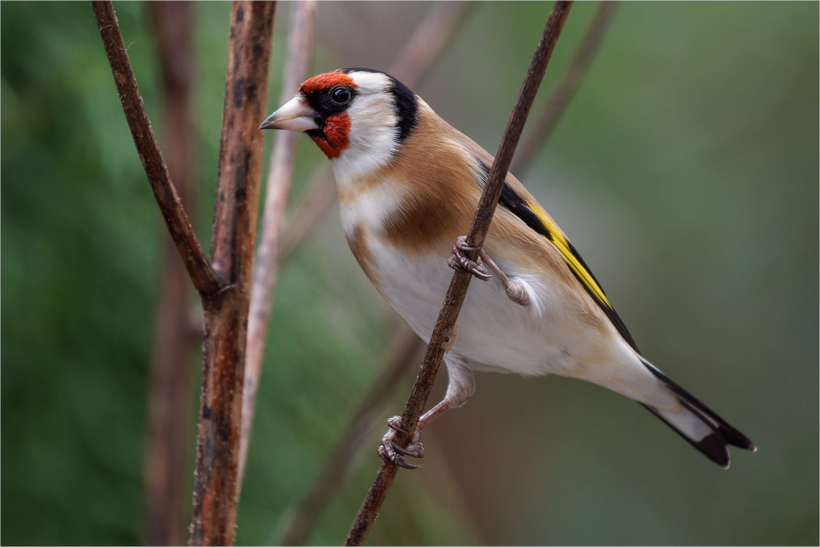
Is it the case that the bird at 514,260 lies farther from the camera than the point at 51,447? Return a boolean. False
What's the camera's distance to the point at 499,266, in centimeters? 20.4 cm
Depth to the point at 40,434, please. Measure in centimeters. 26.5 cm
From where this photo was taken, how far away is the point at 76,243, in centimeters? 27.5 cm
